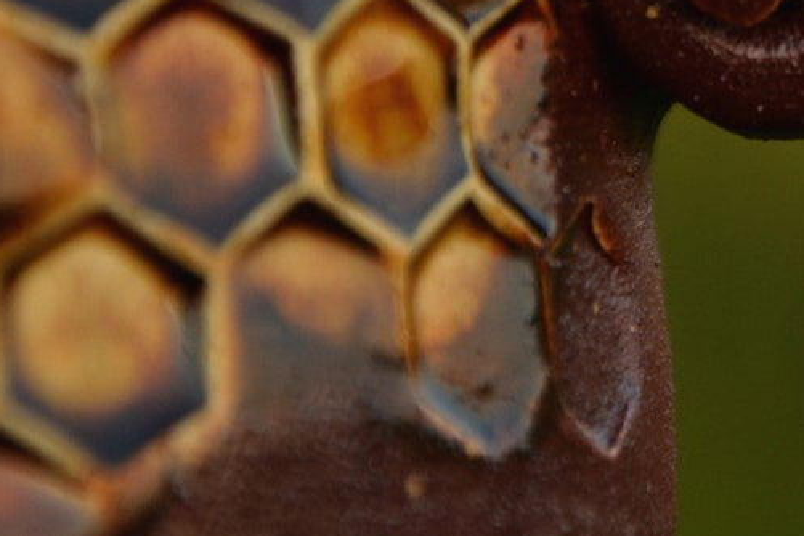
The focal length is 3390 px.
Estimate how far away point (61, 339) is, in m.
0.154
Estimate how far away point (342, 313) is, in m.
0.161
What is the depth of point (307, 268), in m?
0.160
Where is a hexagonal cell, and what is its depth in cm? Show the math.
Position in the image: (480, 339)
Edges: (467, 211), (493, 454)
Size in pixels = sqrt((493 - 467)^2 + (454 - 211)^2) = 244 px
True size: about 1.2 cm
Depth = focal length * true size / size in pixels = 3390 * 1.2 / 244 = 16.7 cm
